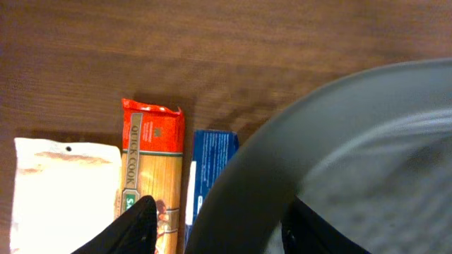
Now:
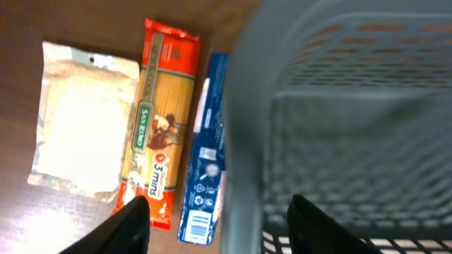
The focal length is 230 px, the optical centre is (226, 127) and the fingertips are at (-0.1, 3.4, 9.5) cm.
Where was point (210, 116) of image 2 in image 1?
[201, 204]
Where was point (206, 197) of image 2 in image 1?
out of view
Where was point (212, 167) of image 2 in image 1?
out of view
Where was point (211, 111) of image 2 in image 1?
[202, 199]
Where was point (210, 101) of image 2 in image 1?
[199, 187]
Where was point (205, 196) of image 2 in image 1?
out of view
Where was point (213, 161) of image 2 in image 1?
out of view
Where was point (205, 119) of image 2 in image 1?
[197, 208]
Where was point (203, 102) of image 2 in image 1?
[191, 189]
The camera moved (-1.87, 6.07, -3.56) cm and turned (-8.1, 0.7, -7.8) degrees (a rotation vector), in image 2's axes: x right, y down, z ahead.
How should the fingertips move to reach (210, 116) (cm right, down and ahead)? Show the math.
Same point in image 1: (201, 204)
Lens distortion: small
Corrected for the turn = (201, 204) rotated by (8.1, -0.7, 7.8) degrees = (191, 165)
Shift in y = 165 - 116 = 49 px
Pixels from centre = 165 - 127 = 38 px
Depth = (focal length · move down - pixels from centre · move ahead) / shift = (230 · 6.07 - 38 · (-3.56)) / 49 = (1396.1 - (-135.28)) / 49 = 1531.38 / 49 = 31.3 cm
Right of the camera ≈ -2.3 cm
Down from the camera ≈ -1.4 cm
Offset = (right, down, depth) - fingertips = (-2.3, -1.4, 31.3) - (-0.1, 3.4, 9.5) = (-2.2, -4.8, 21.8) cm
Between the fingers? no
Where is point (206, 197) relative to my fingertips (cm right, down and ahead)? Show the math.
Same point in image 1: out of view, so can't triangulate
Depth ≈ 31.6 cm
Right of the camera = (x - centre x) · depth / focal length = (206 - 226) · 31.6 / 230 = -2.7 cm
Down from the camera = (y - centre y) · depth / focal length = (197 - 127) · 31.6 / 230 = 9.6 cm
Offset = (right, down, depth) - fingertips = (-2.7, 9.6, 31.6) - (-0.1, 3.4, 9.5) = (-2.6, 6.2, 22.1) cm
Between the fingers? no
